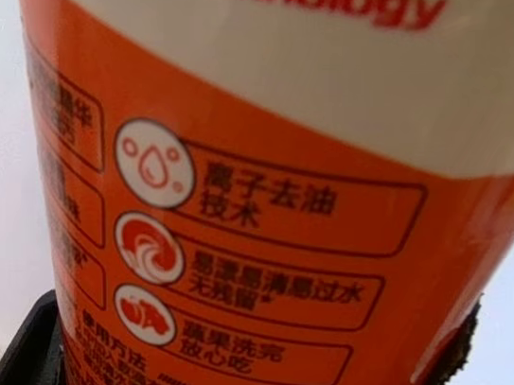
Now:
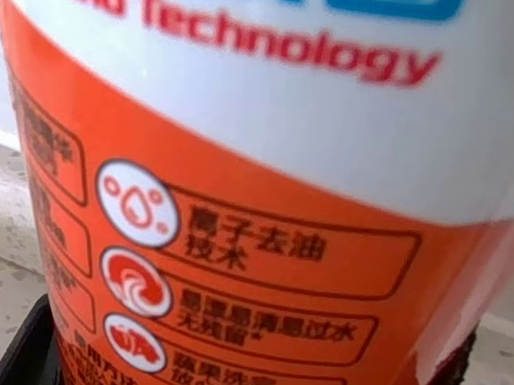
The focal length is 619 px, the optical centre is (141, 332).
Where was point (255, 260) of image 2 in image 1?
moved
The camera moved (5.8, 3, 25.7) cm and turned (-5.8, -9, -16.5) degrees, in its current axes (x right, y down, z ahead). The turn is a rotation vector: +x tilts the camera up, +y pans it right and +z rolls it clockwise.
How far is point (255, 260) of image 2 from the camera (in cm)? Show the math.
Match in image 1: it moved, so can't triangulate
Depth ≈ 4.6 cm
